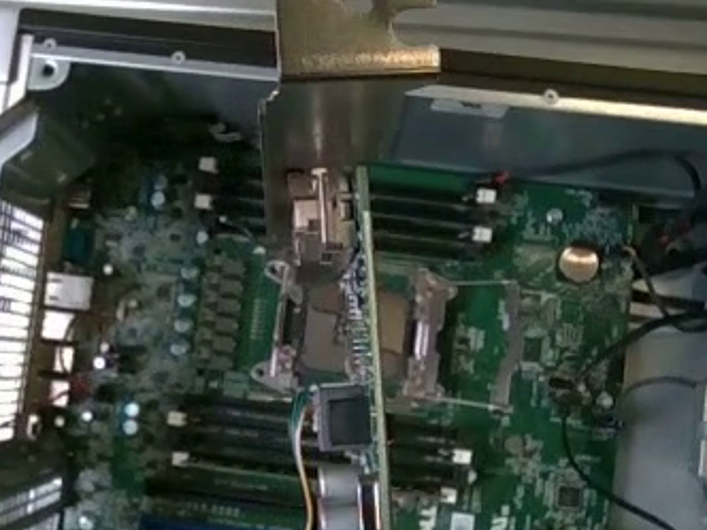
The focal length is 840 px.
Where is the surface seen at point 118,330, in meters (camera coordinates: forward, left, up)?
(0.446, 0.128, -0.036)

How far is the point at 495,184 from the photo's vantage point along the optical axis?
447 mm

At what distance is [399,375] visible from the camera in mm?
444

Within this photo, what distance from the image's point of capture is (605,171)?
41.7cm

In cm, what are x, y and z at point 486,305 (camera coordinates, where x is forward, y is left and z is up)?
(45.1, -7.0, -2.2)

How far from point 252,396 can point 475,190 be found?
16.0 centimetres

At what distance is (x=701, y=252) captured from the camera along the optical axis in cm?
45.9

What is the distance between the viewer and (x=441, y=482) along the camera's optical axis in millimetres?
433

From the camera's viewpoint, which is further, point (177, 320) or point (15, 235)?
point (177, 320)

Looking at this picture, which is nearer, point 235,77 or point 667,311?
point 235,77

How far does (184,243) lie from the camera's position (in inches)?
17.84

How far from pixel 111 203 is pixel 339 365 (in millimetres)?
153

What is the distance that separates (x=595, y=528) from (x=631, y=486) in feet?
0.10

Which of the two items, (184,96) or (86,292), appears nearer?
(184,96)

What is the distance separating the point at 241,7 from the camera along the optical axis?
0.49 metres

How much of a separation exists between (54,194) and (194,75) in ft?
0.46

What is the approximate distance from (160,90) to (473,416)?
0.23 metres

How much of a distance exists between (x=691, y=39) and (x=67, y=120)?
13.78 inches

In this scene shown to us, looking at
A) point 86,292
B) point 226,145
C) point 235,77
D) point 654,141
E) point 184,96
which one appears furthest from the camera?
point 226,145

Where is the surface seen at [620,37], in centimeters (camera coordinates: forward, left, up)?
(49.4, -15.1, 12.9)

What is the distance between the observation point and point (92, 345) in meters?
0.44

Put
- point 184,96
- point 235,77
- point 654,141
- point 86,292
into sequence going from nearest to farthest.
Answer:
1. point 235,77
2. point 654,141
3. point 184,96
4. point 86,292

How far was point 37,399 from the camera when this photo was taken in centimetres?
42.2
